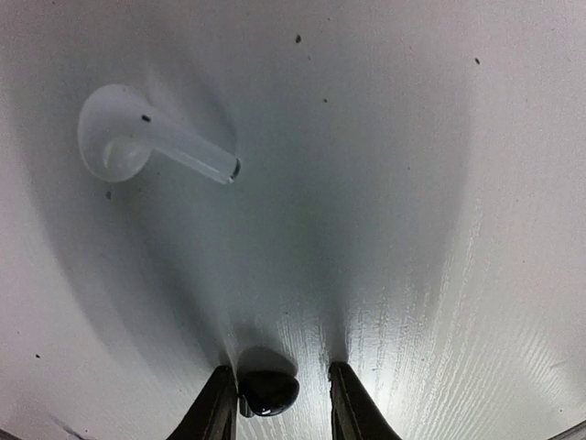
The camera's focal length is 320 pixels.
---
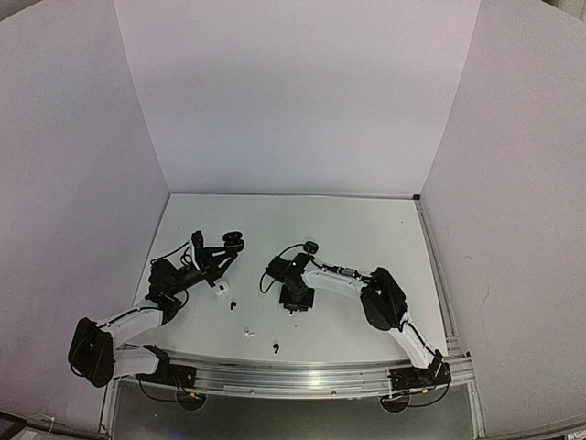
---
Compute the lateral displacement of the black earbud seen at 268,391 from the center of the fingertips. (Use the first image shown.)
0.2 inches left, approximately.

